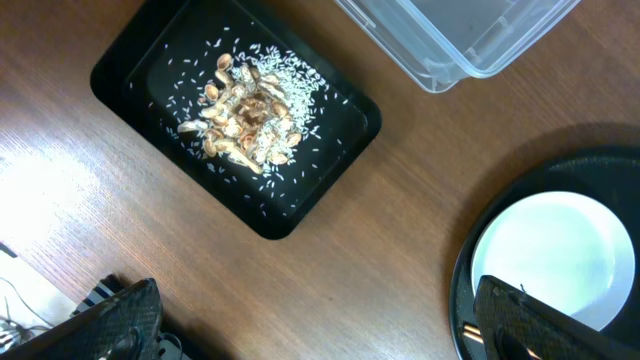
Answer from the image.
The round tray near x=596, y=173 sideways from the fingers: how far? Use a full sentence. The lateral offset of the round tray near x=596, y=173 from the gripper fingertips is 12.7 inches right.
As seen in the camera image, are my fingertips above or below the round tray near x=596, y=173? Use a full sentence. The fingertips appear below the round tray near x=596, y=173 in the camera image.
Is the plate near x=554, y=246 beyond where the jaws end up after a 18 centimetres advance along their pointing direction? Yes
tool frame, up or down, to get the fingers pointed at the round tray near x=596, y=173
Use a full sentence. In the tool frame, pointing straight at the round tray near x=596, y=173 requires the gripper to move down.
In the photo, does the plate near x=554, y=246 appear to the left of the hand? No
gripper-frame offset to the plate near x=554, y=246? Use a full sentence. The fingertips will meet the plate near x=554, y=246 after a gripper-frame move of 11.0 inches right, 6.6 inches down and 9.5 inches forward.
